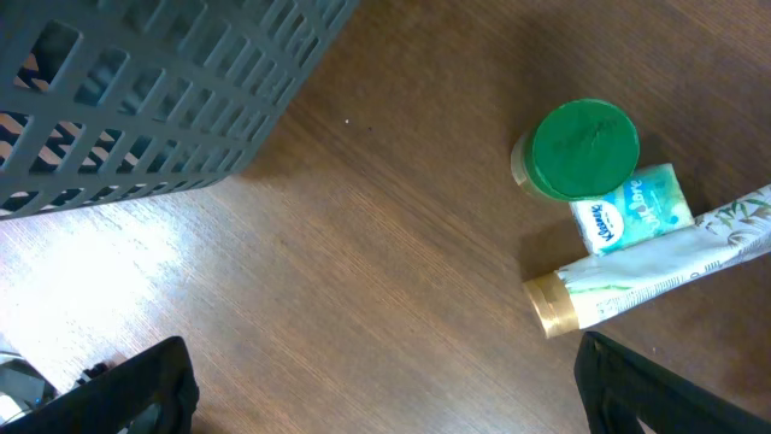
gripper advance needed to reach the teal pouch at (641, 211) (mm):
199
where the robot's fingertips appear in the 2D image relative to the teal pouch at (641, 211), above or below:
below
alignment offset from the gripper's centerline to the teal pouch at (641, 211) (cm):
right by 19.4, down by 5.4
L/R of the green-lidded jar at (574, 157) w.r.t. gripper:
right
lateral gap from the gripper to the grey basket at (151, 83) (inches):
left by 4.5
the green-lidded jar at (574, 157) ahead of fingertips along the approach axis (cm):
17.3
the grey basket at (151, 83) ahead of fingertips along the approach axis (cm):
12.5
